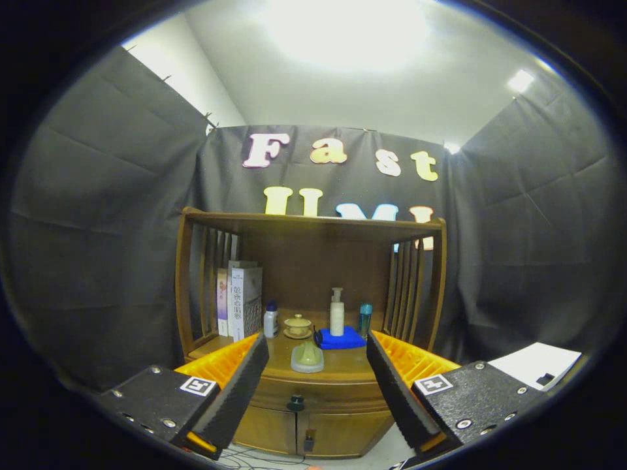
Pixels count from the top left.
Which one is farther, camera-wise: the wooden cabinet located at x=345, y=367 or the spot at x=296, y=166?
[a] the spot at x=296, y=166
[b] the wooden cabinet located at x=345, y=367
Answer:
[a] the spot at x=296, y=166
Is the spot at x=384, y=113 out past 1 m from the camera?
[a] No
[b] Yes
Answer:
[b] Yes
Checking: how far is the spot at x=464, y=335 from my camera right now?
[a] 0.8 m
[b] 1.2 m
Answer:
[a] 0.8 m
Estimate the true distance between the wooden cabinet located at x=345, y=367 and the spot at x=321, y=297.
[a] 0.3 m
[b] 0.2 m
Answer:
[a] 0.3 m
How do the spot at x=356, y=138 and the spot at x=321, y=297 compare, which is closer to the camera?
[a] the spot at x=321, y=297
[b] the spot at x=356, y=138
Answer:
[a] the spot at x=321, y=297
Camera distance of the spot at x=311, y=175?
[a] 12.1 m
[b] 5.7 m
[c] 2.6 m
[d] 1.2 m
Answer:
[d] 1.2 m
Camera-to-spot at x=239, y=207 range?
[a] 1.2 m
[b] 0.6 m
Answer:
[a] 1.2 m
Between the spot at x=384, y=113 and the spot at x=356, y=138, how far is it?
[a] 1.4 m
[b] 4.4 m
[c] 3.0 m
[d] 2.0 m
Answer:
[a] 1.4 m
